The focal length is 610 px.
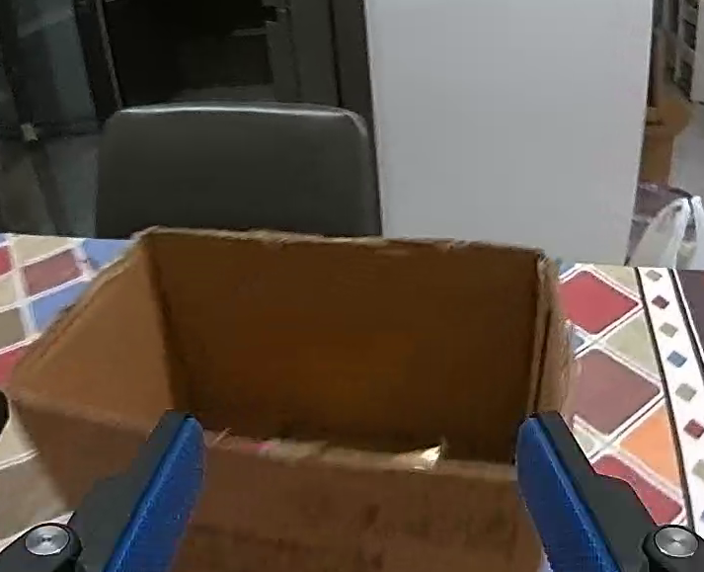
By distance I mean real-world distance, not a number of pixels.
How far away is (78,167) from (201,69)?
1871mm

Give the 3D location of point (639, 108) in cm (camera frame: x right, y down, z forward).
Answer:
(61.0, -37.1, 115.0)

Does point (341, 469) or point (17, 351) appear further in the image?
point (17, 351)

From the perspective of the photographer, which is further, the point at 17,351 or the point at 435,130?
the point at 435,130

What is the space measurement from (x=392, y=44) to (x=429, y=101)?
0.477 feet

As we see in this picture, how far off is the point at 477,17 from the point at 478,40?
0.165ft

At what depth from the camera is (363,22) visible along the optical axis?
3.849 ft

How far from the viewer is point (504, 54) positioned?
1.154 metres

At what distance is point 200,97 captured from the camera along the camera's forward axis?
10.499 feet

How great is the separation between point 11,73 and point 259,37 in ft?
6.171

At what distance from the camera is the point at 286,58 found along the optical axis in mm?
1515

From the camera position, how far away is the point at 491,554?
202 mm

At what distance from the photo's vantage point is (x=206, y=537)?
0.243 metres

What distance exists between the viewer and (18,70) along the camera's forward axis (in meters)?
1.533

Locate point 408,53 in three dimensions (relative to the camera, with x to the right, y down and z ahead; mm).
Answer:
(116, -481, 1197)

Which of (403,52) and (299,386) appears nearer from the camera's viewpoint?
(299,386)

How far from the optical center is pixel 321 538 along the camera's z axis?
21.9cm

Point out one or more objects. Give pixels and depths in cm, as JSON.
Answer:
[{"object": "cardboard box", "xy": [352, 524], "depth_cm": 20.8}]
